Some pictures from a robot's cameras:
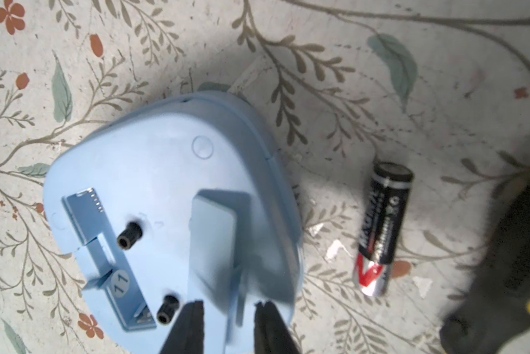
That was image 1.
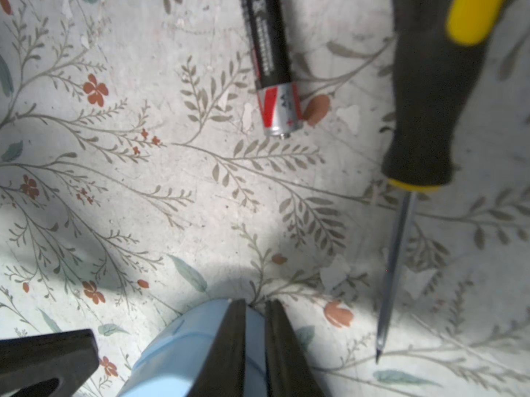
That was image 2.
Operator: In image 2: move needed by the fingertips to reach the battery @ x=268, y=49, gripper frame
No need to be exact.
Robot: Right by 0 centimeters, up by 9 centimeters and forward by 2 centimeters.
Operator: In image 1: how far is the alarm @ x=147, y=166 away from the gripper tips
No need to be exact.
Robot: 5 centimeters.
